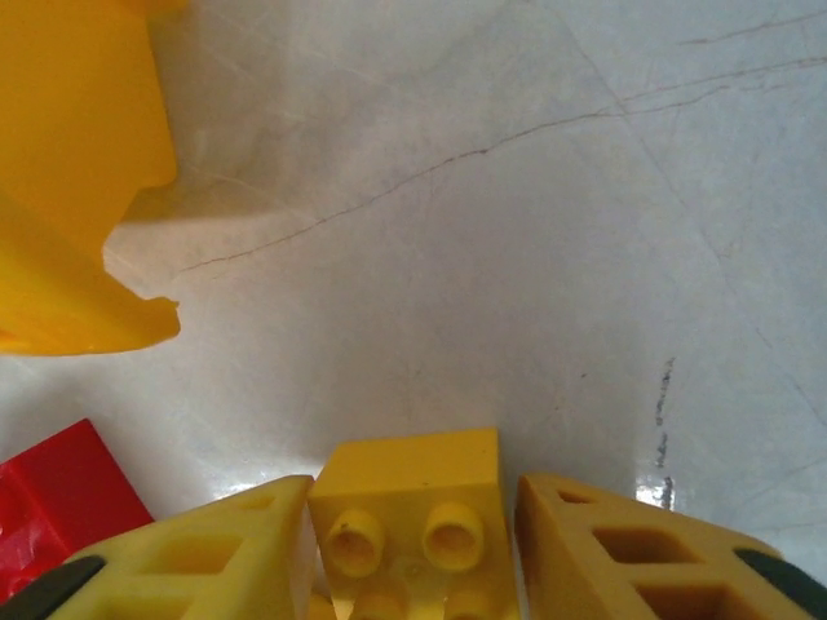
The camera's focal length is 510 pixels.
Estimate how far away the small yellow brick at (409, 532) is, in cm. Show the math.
True size ~ 2.9 cm
Edge pixels: (319, 542), (506, 523)
Apparent size = sqrt((506 - 319)**2 + (542 - 523)**2) = 188 px
Distance from the camera = focal length * true size / apparent size = 510 * 2.9 / 188 = 7.9 cm
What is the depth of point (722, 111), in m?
0.078
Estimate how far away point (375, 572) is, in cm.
8.1
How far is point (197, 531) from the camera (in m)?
0.070
